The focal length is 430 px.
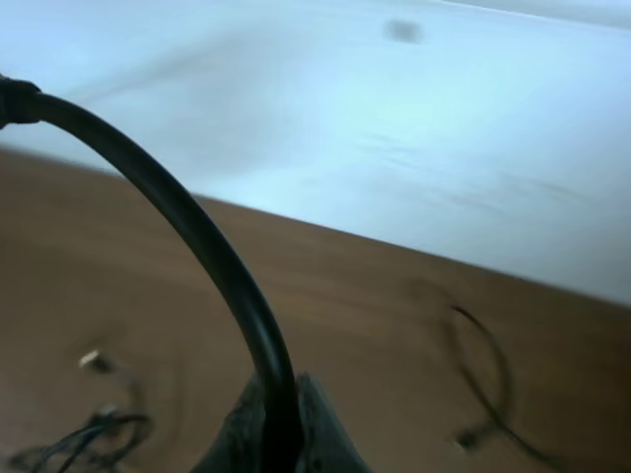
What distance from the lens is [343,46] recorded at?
0.395 metres

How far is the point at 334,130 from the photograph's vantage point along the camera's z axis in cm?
48.6

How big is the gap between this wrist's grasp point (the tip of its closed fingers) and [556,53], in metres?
0.375

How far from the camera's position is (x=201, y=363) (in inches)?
21.30

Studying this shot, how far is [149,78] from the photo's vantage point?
1.602 feet

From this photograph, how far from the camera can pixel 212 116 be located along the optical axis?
51.7 centimetres

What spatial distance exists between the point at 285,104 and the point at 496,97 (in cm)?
21.2

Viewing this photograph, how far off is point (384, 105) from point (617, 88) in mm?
195

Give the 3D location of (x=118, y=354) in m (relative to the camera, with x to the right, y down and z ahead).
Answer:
(-0.257, 0.154, 0.540)

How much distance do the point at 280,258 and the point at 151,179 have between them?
54.3 centimetres

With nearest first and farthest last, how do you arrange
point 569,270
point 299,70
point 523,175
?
point 299,70
point 523,175
point 569,270

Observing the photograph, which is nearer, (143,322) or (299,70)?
(299,70)

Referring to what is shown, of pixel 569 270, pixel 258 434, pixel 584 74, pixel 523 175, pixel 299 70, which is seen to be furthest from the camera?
pixel 569 270

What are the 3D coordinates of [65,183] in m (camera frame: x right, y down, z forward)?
(-0.415, -0.088, 0.679)

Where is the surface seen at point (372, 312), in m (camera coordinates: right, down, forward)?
(0.077, 0.103, 0.591)

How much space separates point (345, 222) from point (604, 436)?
16.18 inches

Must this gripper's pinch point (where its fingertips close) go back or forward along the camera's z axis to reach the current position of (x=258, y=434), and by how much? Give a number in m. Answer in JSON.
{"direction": "back", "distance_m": 0.031}

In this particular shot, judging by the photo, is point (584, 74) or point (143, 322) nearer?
point (584, 74)

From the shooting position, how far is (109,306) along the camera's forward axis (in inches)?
22.54

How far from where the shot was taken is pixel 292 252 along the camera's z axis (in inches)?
24.92

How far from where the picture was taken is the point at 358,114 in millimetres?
459

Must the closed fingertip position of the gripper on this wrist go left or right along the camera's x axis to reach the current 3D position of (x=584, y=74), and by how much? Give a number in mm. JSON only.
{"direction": "right", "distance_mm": 227}

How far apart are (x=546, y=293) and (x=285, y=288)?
368 millimetres

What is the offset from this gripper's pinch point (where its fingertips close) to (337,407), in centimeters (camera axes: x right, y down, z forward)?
(3.2, 17.5, 42.9)

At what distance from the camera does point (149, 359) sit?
54.0 cm

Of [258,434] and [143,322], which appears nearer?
[258,434]

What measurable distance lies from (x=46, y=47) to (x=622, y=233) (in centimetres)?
71.0
